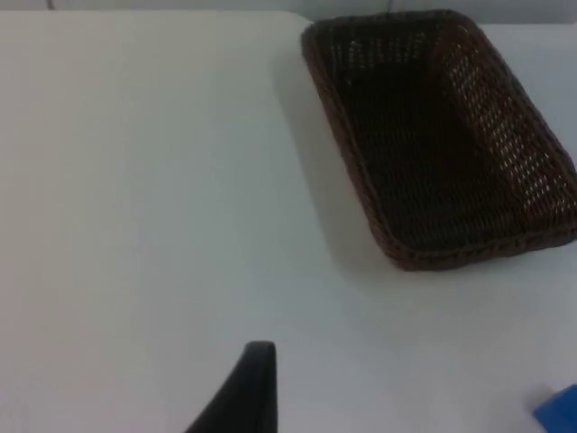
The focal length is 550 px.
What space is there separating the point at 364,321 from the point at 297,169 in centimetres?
16.5

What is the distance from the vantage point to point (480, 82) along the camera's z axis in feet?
1.85

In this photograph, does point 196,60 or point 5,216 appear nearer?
point 5,216

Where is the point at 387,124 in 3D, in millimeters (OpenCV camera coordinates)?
(98, -106, 572)

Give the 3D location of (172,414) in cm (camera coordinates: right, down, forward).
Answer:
(-8.3, 13.1, 38.8)

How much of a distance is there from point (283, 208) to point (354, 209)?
0.218 ft

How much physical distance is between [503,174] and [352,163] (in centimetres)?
16.8

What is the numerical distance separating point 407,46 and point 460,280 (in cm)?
26.5

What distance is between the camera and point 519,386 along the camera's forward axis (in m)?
0.10

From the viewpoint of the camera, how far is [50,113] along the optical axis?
0.53 metres

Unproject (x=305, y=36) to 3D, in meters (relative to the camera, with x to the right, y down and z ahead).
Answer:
(0.013, -0.192, 0.561)

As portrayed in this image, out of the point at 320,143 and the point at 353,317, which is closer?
the point at 353,317

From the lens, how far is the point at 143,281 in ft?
1.45

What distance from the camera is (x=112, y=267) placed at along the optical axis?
44.7cm

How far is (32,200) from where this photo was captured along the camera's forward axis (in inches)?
18.64

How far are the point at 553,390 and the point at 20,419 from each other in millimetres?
387

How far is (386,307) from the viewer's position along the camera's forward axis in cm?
45.7

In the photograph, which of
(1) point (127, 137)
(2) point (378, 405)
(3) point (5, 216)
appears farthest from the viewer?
(1) point (127, 137)

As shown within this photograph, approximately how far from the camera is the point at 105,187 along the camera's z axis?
1.610 feet

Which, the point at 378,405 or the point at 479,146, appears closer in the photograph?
the point at 378,405

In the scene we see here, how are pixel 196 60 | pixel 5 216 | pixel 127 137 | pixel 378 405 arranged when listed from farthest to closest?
pixel 196 60, pixel 127 137, pixel 5 216, pixel 378 405

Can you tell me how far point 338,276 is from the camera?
0.47 metres

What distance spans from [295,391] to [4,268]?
24.5cm
